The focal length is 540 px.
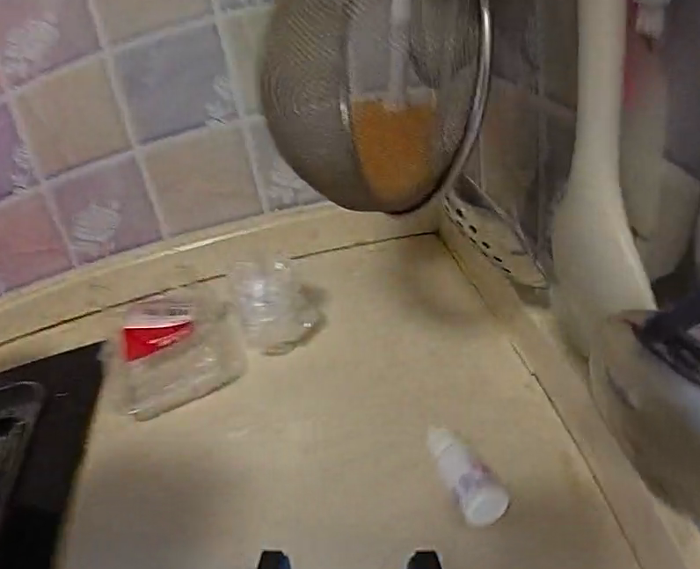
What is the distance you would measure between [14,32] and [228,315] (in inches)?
13.05

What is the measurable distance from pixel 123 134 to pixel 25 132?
0.314ft

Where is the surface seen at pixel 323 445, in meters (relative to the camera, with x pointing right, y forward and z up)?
(-0.016, 0.315, -0.097)

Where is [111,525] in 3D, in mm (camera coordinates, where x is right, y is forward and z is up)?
(-149, 283, -140)

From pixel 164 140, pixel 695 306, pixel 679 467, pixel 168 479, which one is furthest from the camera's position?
pixel 164 140

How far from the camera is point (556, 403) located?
0.31 m

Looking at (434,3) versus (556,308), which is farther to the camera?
(556,308)

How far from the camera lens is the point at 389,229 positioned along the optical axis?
51.8 cm

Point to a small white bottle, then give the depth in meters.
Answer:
(466, 478), 0.261 meters

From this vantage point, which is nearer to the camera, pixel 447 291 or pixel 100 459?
pixel 100 459

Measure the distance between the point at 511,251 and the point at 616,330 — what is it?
0.343 feet

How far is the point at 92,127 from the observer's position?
1.416 feet

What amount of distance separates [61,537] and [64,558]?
0.058 feet

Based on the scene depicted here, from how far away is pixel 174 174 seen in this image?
1.540ft

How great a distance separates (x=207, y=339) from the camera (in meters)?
0.41

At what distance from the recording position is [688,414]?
0.529 feet

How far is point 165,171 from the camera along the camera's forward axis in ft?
1.53

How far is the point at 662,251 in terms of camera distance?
0.525 ft
